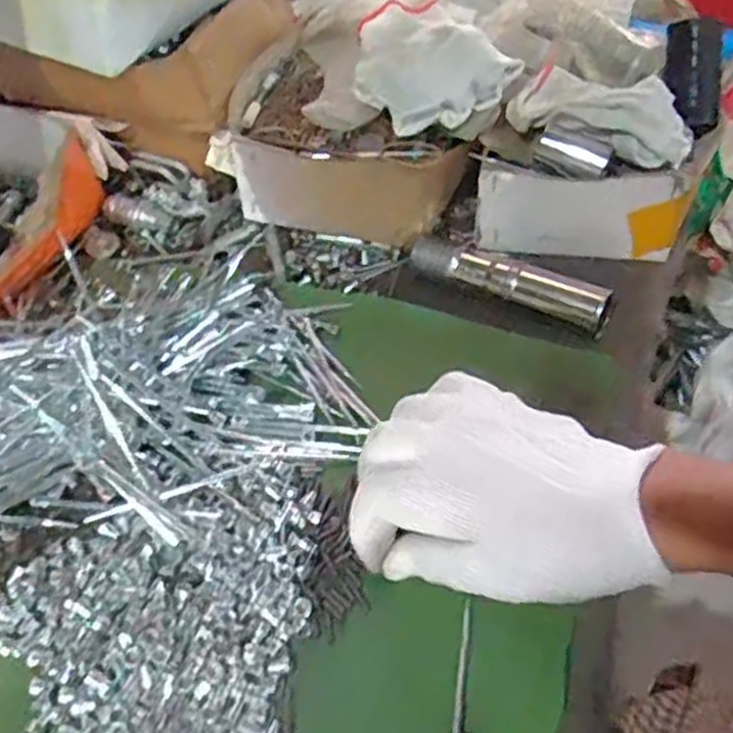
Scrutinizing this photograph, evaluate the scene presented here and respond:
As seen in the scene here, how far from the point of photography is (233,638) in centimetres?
33.8

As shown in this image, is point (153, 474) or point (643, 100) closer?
point (153, 474)

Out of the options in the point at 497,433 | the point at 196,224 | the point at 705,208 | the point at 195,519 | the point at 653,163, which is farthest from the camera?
the point at 705,208

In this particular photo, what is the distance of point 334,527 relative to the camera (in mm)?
370

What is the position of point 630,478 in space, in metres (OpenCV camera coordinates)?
(0.105, 0.045, 0.308)

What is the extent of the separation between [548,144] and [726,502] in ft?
0.783

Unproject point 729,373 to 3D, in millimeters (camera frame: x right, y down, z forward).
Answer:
(416, 8, 876)

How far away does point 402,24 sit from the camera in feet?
1.586

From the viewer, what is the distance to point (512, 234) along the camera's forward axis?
488mm

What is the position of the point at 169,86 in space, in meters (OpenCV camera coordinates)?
(-0.117, -0.167, 0.477)

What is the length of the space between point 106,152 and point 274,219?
12.0cm

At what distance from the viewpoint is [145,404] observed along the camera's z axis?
1.308ft

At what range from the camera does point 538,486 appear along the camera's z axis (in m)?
0.302

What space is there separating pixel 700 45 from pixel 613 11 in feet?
0.346

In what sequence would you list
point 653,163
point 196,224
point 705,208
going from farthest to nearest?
point 705,208, point 196,224, point 653,163

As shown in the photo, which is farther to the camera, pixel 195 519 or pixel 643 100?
pixel 643 100

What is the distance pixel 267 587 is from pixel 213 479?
62 mm

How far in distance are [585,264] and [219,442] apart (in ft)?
0.821

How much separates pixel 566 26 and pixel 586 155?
133 mm

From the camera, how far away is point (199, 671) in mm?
329

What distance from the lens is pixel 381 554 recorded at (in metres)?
0.341

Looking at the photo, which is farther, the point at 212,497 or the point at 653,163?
the point at 653,163

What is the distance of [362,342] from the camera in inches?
17.44
